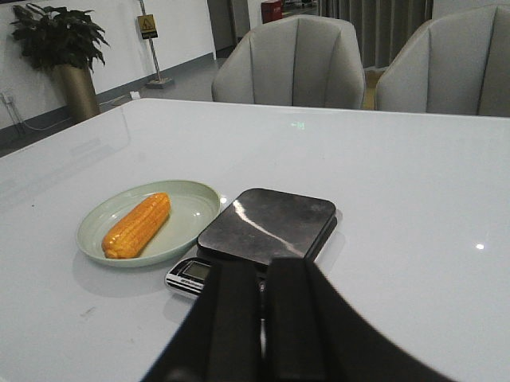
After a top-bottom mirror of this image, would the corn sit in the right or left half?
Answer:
left
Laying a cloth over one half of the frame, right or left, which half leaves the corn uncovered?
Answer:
right
